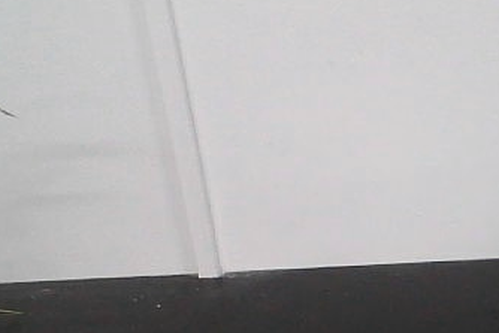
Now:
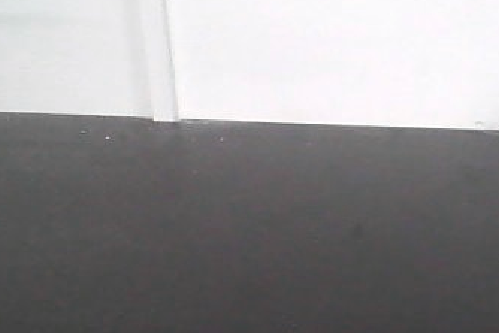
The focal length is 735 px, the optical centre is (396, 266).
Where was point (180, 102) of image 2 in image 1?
[222, 257]
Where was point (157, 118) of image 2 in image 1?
[202, 275]
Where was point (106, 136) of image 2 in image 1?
[157, 303]
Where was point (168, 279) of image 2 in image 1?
out of view
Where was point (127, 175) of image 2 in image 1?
out of view
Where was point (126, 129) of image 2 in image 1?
[174, 291]
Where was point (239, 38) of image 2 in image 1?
[273, 196]
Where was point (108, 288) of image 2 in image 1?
out of view
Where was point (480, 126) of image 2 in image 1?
out of view
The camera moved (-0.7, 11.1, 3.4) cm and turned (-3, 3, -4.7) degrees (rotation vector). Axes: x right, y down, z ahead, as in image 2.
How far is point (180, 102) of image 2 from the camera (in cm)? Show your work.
Same point in image 1: (222, 257)
Lens distortion: small
With the camera's turn undone = (222, 257) rotated by (3, -3, 4.7) degrees = (183, 202)
Shift in y = 202 - 102 = 100 px
Pixels from centre = 202 - 266 = -64 px
Depth = (focal length * move down - pixels from centre * move ahead) / shift = (735 * 11.1 - (-64) * 3.4) / 100 = (8158.5 - (-217.6)) / 100 = 8376.1 / 100 = 83.8 cm
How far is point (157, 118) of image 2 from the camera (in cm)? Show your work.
Same point in image 1: (202, 275)
Lens distortion: small
With the camera's turn undone = (202, 275) rotated by (3, -3, 4.7) degrees = (161, 219)
Shift in y = 219 - 118 = 101 px
Pixels from centre = 219 - 266 = -47 px
Depth = (focal length * move down - pixels from centre * move ahead) / shift = (735 * 11.1 - (-47) * 3.4) / 101 = (8158.5 - (-159.8)) / 101 = 8318.3 / 101 = 82.4 cm
